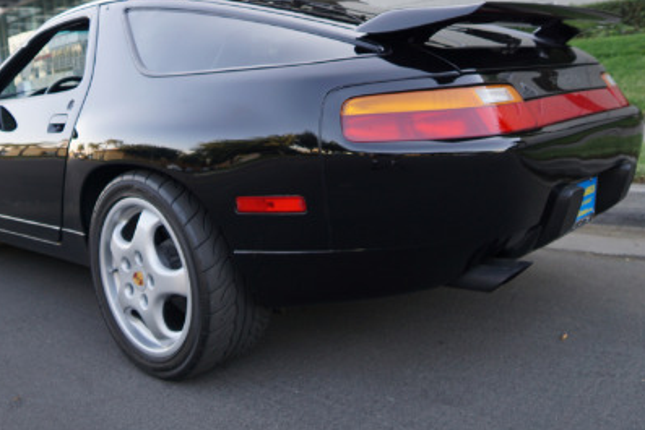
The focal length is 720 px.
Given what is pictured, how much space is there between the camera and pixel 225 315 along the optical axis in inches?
97.0

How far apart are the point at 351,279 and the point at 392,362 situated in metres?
0.56

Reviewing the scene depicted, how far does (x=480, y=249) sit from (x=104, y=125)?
1512 mm

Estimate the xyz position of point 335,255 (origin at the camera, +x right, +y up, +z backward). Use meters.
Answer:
(0.04, -0.13, -2.27)

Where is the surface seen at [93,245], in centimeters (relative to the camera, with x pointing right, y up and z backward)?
(-92, -12, -284)

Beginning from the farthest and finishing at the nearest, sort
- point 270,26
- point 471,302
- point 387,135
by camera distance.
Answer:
point 471,302 → point 270,26 → point 387,135

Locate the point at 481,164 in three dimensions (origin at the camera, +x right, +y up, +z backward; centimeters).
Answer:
(47, 15, -216)

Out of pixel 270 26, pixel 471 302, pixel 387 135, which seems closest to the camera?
pixel 387 135

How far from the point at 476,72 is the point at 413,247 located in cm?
59

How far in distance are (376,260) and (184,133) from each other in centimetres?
81

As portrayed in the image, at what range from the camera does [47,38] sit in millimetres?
3482

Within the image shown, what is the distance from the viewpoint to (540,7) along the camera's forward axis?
2606 mm

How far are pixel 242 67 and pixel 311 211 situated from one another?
0.60 m

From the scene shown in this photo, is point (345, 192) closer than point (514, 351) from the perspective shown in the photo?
Yes

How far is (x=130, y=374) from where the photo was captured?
2770 millimetres

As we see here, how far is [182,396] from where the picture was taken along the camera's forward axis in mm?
2556

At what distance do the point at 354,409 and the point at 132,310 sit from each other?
97cm

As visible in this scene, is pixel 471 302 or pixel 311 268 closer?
pixel 311 268

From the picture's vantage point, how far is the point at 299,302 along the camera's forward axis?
242 cm

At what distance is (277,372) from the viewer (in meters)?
2.70

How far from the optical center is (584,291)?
11.1 ft

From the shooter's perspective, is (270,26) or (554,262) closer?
(270,26)

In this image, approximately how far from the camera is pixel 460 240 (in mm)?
2251
